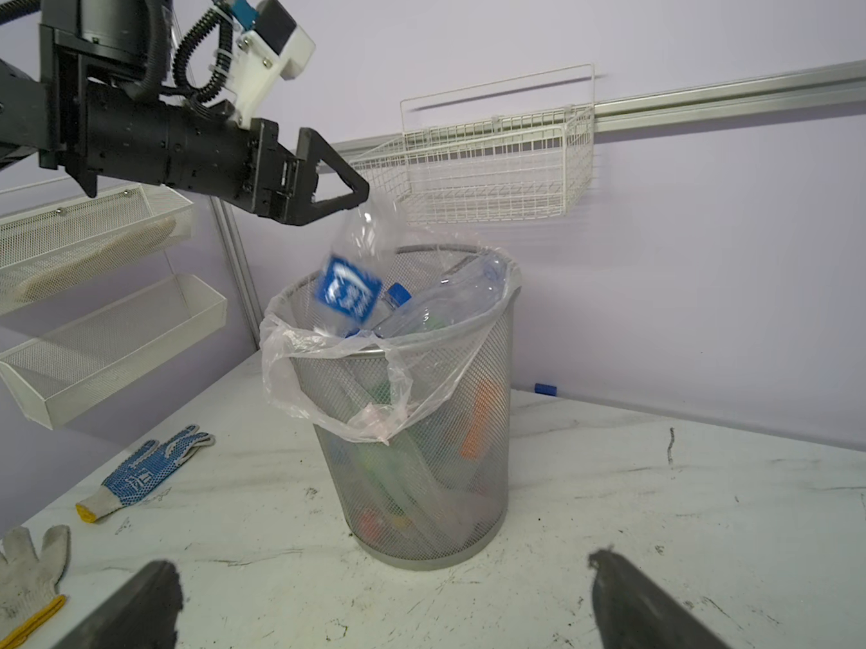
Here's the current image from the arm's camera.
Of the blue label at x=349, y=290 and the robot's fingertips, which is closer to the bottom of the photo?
The robot's fingertips are closer to the bottom edge than the blue label at x=349, y=290.

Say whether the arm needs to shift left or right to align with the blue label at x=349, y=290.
In the photo, the blue label at x=349, y=290 is found to the left of the gripper.

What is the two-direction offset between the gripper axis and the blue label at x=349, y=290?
To line the gripper up with the blue label at x=349, y=290 in its own frame, it should move 0.025 m to the left and 0.079 m down.

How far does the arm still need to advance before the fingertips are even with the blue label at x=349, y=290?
The forward distance from the fingertips along the gripper's pointing direction to the blue label at x=349, y=290 is 0.354 m.

